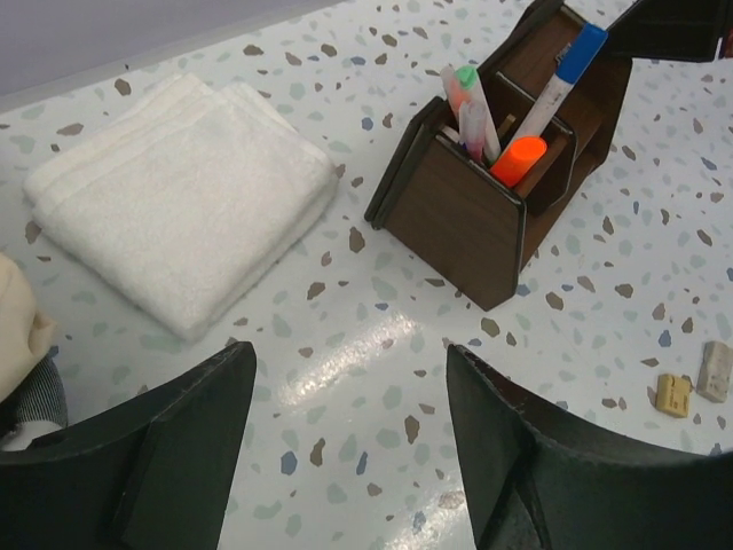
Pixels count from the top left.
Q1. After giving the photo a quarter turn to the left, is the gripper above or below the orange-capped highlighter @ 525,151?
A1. below

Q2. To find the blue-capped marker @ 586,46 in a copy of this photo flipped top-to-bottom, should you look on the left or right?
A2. right

